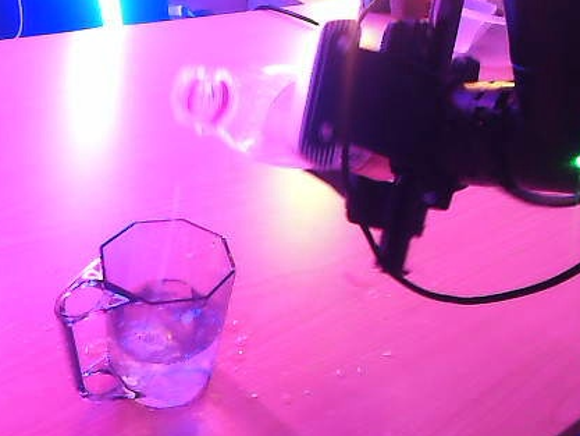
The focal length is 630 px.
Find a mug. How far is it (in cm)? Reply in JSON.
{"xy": [153, 326], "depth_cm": 36.3}
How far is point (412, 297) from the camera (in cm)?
52.9
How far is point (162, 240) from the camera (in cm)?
40.9
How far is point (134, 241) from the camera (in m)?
0.40
